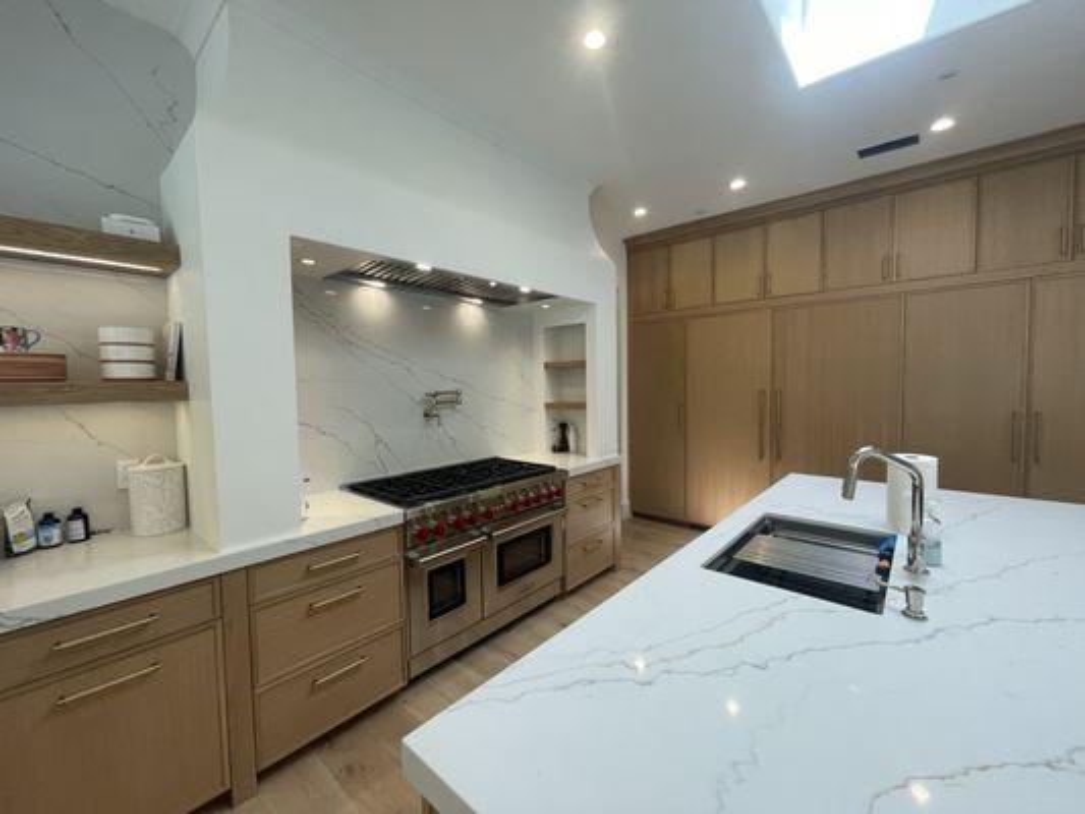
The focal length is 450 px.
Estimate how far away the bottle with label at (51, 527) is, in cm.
147.2
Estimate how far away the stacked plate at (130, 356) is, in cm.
152.7
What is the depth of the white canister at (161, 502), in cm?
159.8
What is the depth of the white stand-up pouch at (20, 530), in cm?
139.4
